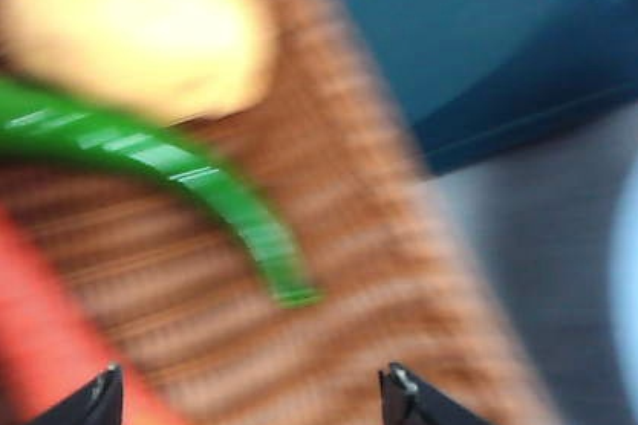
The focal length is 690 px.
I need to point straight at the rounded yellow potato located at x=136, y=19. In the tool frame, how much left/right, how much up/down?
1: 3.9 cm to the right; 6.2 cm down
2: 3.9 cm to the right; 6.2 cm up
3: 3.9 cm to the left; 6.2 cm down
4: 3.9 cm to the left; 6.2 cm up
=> 4
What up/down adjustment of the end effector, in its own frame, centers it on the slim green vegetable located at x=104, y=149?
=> 1.8 cm up
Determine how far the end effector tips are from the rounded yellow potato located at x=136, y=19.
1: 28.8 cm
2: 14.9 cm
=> 2
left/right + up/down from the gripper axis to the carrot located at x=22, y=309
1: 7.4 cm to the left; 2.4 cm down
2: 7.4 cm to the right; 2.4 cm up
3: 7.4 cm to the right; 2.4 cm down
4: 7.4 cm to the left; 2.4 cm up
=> 1
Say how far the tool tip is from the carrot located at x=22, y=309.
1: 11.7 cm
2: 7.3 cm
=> 1
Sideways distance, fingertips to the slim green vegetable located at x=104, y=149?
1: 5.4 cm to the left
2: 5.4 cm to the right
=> 1
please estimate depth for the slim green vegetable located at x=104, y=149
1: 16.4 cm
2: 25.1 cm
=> 2
